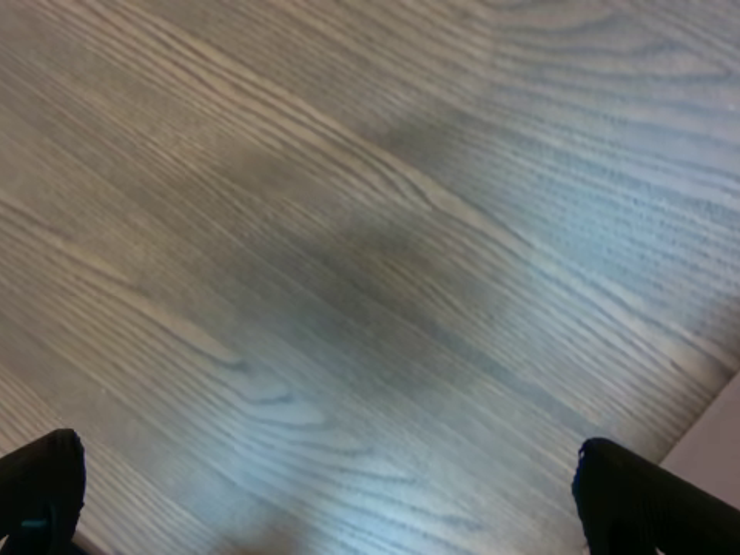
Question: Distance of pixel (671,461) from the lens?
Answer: 28.5 centimetres.

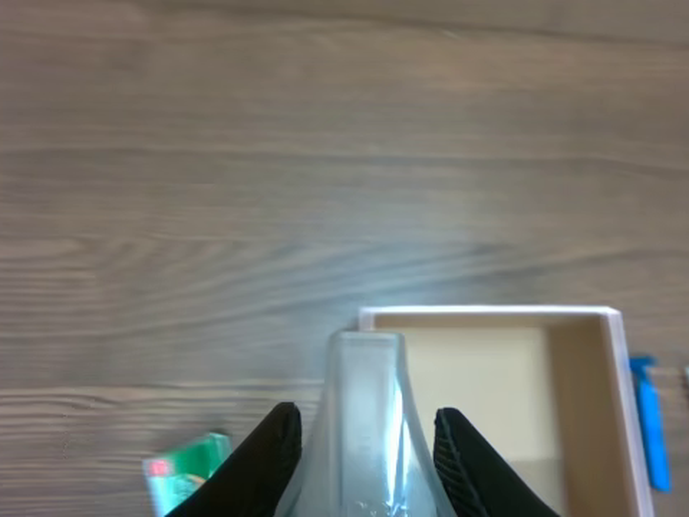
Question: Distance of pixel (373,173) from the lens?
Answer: 45.7 centimetres.

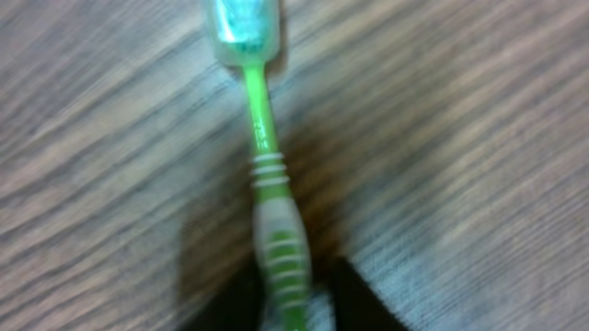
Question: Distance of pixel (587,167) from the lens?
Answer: 9.6 centimetres.

